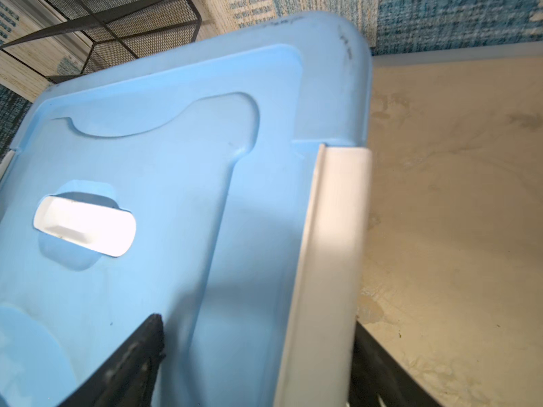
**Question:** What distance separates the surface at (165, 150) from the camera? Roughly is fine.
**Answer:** 13cm

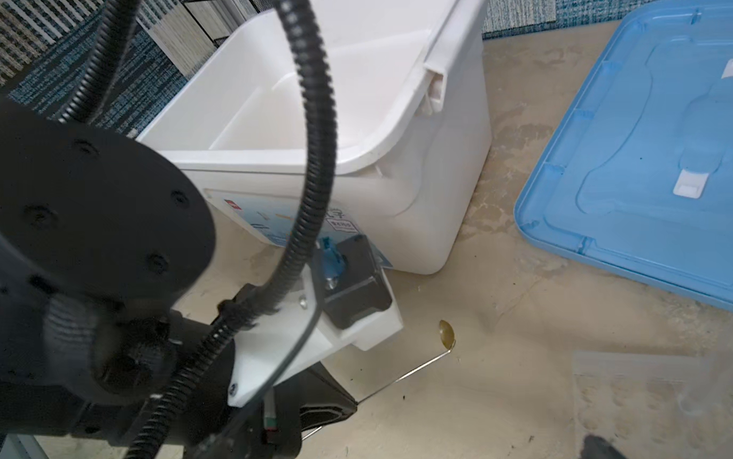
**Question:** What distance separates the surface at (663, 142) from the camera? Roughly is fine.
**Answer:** 31cm

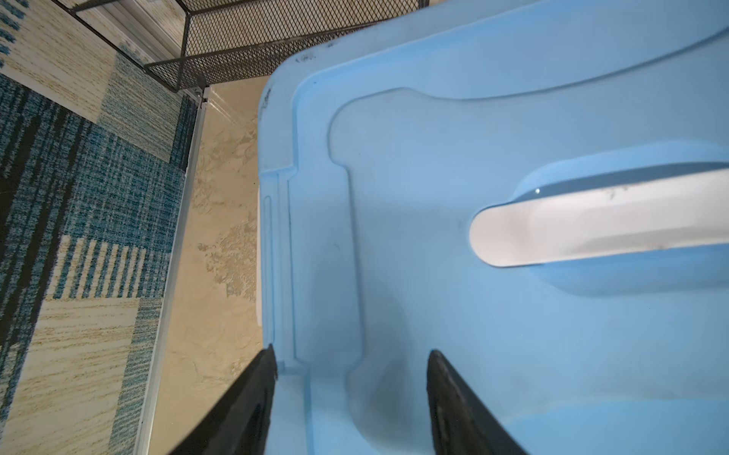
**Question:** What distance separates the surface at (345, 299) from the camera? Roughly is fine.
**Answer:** 13cm

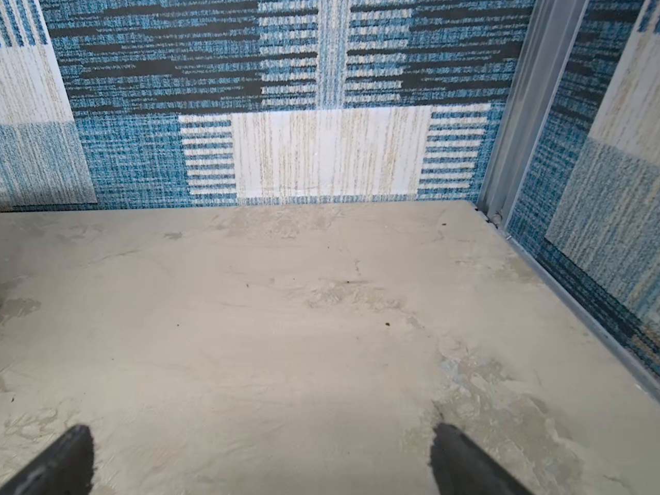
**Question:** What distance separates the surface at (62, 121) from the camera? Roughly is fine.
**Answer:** 41cm

